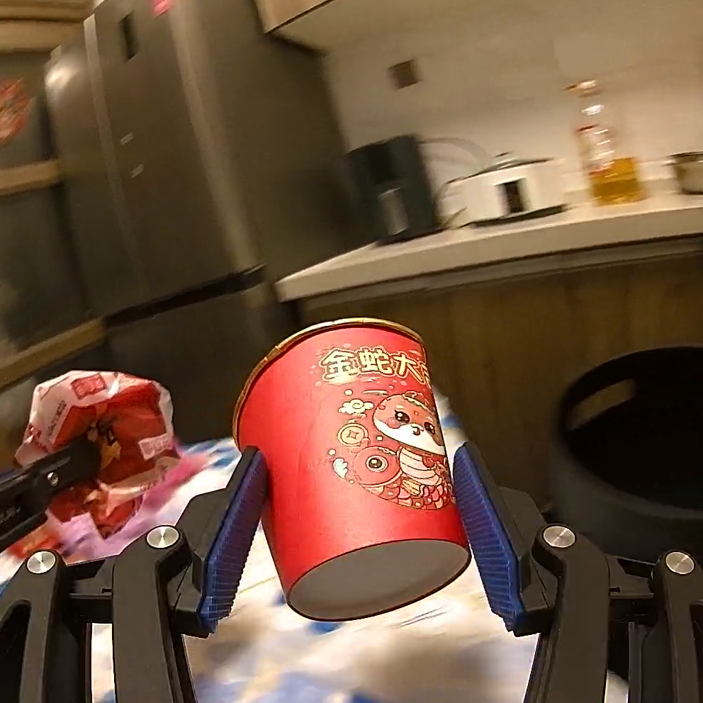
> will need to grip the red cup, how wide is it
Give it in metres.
Roughly 0.05 m.
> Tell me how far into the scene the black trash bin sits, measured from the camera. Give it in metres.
0.32 m, roughly.
